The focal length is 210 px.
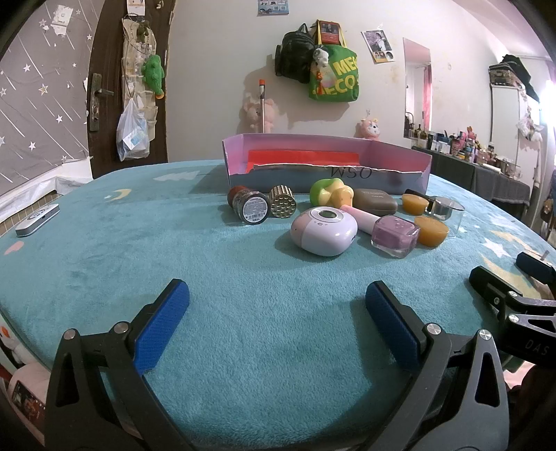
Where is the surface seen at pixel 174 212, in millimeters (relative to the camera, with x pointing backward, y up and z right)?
(-216, 9, -111)

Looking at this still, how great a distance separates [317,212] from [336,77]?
125.3cm

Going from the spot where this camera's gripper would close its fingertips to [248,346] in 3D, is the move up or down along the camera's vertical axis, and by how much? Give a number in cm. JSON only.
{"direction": "down", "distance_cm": 2.1}

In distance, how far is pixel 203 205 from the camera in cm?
23.5

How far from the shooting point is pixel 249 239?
17.0cm

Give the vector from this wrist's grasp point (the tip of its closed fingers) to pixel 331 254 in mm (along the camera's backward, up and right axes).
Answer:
(-11, 12, 38)

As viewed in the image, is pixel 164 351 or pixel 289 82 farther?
pixel 289 82

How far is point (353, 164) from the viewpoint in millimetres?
462

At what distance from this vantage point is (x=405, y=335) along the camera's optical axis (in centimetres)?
6.3

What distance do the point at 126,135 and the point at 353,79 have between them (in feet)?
4.20

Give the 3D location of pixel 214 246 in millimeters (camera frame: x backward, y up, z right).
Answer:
(-158, -19, -47)

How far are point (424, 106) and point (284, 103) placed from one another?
4.01 metres

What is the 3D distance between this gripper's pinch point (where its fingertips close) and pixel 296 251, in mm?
31

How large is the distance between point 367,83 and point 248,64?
0.82 metres

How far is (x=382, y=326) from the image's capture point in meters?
0.08

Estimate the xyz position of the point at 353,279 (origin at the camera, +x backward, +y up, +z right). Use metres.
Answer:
(-0.125, -0.036, 0.048)

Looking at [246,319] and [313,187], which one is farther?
[313,187]

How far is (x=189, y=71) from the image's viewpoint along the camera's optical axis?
110.3 cm

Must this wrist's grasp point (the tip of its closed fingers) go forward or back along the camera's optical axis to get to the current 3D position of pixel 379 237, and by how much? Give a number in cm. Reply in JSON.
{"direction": "forward", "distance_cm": 2.2}

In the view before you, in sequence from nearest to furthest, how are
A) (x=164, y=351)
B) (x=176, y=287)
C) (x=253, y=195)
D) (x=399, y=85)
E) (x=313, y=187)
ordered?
(x=164, y=351) → (x=176, y=287) → (x=253, y=195) → (x=313, y=187) → (x=399, y=85)

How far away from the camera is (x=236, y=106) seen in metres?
1.24

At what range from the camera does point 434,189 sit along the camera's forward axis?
332mm

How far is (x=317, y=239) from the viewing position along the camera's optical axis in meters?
0.14

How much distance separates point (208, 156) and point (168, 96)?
1.789 ft

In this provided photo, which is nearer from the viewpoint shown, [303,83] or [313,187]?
[313,187]

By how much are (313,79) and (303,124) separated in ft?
1.06

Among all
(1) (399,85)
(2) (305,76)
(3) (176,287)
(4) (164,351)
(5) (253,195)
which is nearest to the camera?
(4) (164,351)
